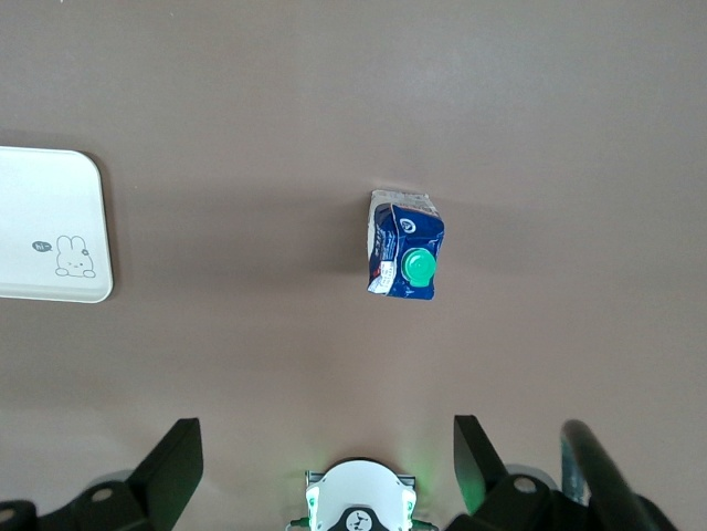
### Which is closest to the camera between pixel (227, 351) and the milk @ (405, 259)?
It's the milk @ (405, 259).

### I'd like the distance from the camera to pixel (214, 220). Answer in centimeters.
60.0 cm, roughly.

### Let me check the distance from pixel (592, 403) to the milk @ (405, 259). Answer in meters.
~0.479 m

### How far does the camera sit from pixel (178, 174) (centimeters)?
Roughly 58.1 cm.

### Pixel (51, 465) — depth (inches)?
Pixel (51, 465) sits about 29.5 in away.

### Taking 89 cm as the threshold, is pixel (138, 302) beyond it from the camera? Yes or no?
No.

